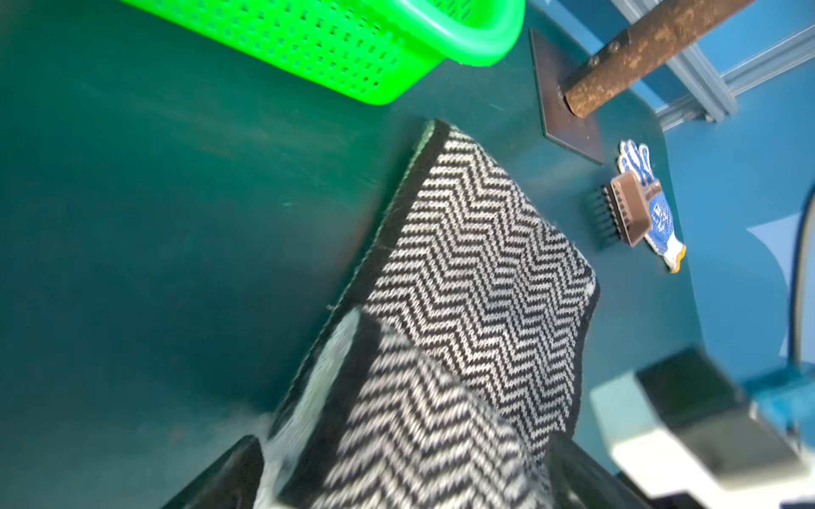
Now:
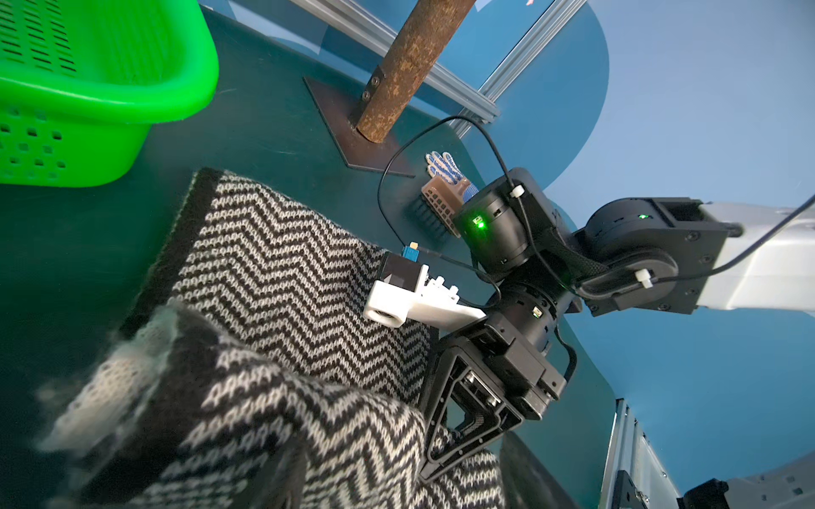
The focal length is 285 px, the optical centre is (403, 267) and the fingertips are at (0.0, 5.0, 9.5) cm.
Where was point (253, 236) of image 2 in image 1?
[459, 196]
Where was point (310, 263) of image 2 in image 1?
[495, 232]
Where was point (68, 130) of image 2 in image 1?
[402, 57]
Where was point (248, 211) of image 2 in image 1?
[462, 171]
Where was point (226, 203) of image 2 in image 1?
[448, 160]
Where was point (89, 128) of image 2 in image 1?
[415, 58]
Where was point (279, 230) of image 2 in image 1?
[480, 195]
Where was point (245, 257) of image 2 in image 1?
[451, 214]
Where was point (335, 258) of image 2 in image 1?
[516, 234]
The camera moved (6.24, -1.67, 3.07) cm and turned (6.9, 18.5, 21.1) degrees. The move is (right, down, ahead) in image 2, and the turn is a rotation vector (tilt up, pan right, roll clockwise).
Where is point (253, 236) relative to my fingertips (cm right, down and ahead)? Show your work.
Same point in image 1: (459, 196)
Lens distortion: small
Corrected for the turn = (459, 196) rotated by (-6.9, -18.5, -21.1) degrees = (345, 233)
Parallax in x = 345 − 253 = 92 px
Pixels from centre = 345 − 403 = -58 px
Depth = (focal length × move right − pixels from centre × move ahead) / parallax = (285 × 6.24 − (-58) × 3.07) / 92 = (1778.4 − (-178.06)) / 92 = 1956.46 / 92 = 21.3 cm
Right of the camera = (x − centre x) × depth / focal length = (253 − 403) × 21.3 / 285 = -11.2 cm
Down from the camera = (y − centre y) × depth / focal length = (236 − 267) × 21.3 / 285 = -2.3 cm
From the fingertips = (right, down, depth) − fingertips = (-11.2, -2.3, 21.3) − (0.0, 5.0, 9.5) = (-11.2, -7.3, 11.8) cm
Is that point where the fingertips would close? no
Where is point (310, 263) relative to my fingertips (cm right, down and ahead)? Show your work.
Same point in image 1: (495, 232)
Lens distortion: small
Corrected for the turn = (495, 232) rotated by (-6.9, -18.5, -21.1) degrees = (390, 254)
Parallax in x = 390 − 310 = 80 px
Pixels from centre = 390 − 403 = -13 px
Depth = (focal length × move right − pixels from centre × move ahead) / parallax = (285 × 6.24 − (-13) × 3.07) / 80 = (1778.4 − (-39.91)) / 80 = 1818.31 / 80 = 22.7 cm
Right of the camera = (x − centre x) × depth / focal length = (310 − 403) × 22.7 / 285 = -7.4 cm
Down from the camera = (y − centre y) × depth / focal length = (263 − 267) × 22.7 / 285 = -0.3 cm
From the fingertips = (right, down, depth) − fingertips = (-7.4, -0.3, 22.7) − (0.0, 5.0, 9.5) = (-7.4, -5.3, 13.2) cm
Is that point where the fingertips would close? no
